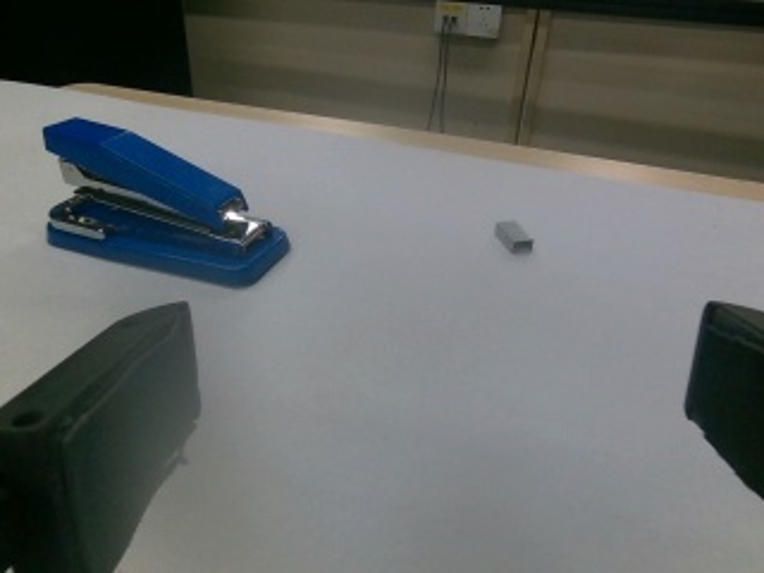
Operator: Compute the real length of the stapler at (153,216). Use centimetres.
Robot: 12.7 cm
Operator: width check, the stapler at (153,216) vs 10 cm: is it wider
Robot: no
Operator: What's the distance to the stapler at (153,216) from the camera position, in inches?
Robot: 10.7 in
